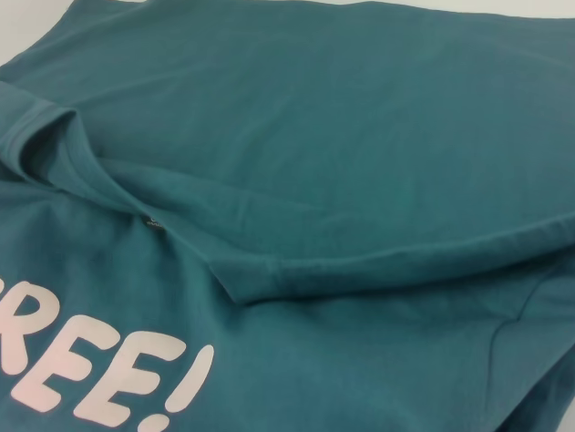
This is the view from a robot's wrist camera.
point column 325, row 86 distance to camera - 16.9 in
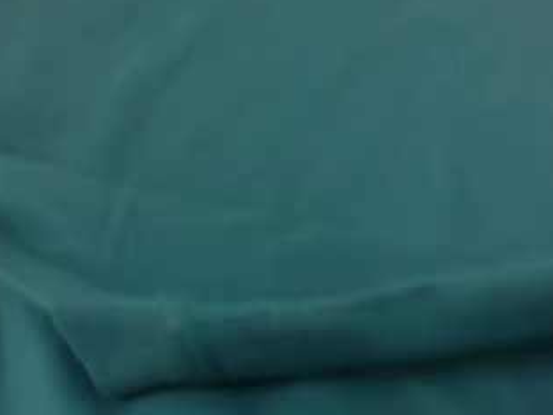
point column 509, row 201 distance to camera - 12.9 in
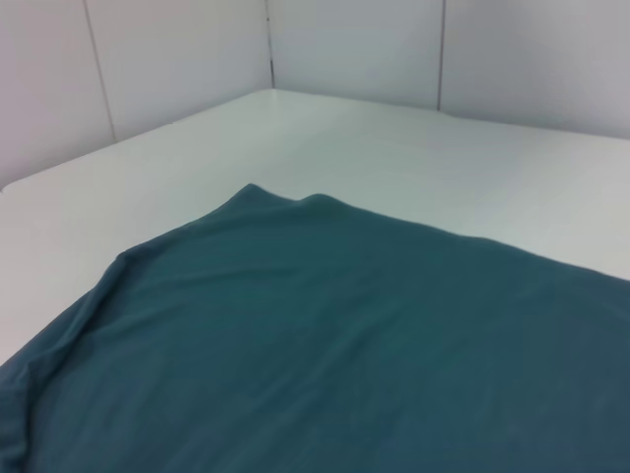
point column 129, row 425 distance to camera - 16.8 in
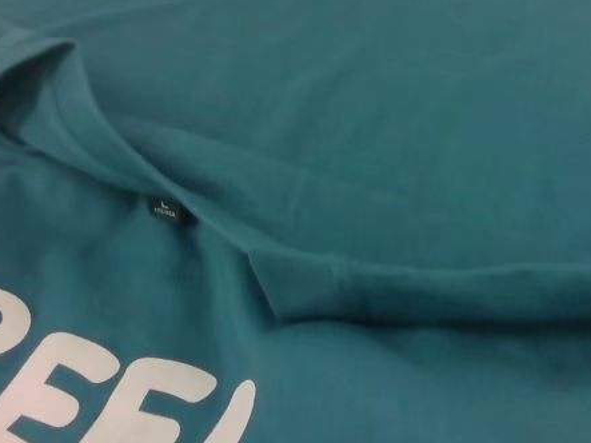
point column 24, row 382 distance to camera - 12.0 in
